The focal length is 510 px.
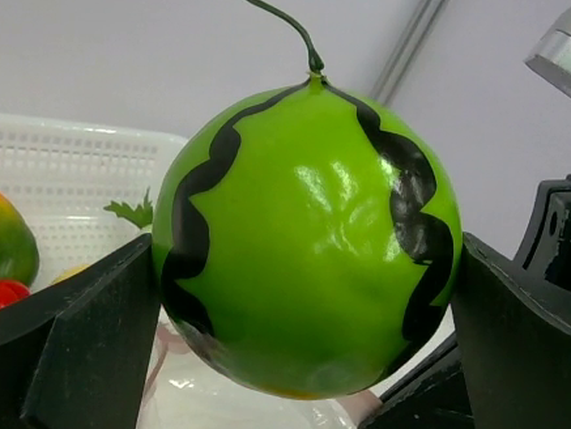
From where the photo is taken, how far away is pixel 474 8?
2.530ft

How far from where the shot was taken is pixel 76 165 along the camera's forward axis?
0.551 metres

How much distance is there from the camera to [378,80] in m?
0.897

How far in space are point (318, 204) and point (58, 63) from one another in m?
0.600

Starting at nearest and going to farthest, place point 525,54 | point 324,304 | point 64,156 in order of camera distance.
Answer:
point 324,304 → point 64,156 → point 525,54

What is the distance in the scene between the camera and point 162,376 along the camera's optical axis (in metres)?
0.466

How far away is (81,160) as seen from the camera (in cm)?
55.1

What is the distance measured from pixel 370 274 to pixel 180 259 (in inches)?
1.67

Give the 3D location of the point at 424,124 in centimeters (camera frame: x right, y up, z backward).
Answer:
(23.5, 15.2, -85.0)

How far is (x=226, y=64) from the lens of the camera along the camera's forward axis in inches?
28.37

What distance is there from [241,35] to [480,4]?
380 millimetres

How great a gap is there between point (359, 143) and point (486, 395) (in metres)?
0.063

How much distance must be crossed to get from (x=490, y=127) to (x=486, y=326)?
2.332ft

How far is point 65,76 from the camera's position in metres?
0.621

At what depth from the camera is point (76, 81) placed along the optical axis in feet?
2.071

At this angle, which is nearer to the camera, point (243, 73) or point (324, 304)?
point (324, 304)

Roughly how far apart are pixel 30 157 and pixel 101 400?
0.480 metres

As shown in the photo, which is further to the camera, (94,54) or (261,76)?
(261,76)

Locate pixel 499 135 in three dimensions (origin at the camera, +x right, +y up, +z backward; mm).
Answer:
(319, 118, -743)

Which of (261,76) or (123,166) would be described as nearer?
(123,166)

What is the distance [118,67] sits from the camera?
0.645 meters

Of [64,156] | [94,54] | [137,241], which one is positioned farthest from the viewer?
[94,54]

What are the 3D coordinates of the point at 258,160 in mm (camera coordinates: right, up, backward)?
(-6, 12, -111)
